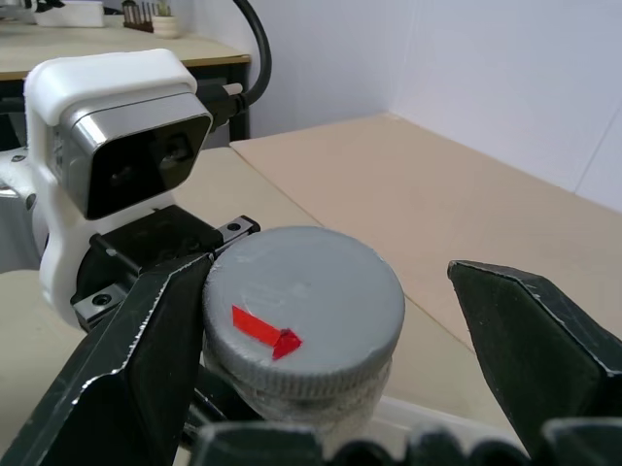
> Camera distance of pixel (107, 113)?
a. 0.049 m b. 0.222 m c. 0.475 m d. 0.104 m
d
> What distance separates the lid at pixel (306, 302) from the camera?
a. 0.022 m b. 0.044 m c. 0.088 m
c
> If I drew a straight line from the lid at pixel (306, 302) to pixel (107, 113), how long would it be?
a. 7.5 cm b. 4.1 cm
a
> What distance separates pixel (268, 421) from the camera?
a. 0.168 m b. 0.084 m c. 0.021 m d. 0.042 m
b
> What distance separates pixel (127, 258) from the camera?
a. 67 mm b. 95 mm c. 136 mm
c
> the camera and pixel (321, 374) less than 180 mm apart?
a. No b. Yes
b
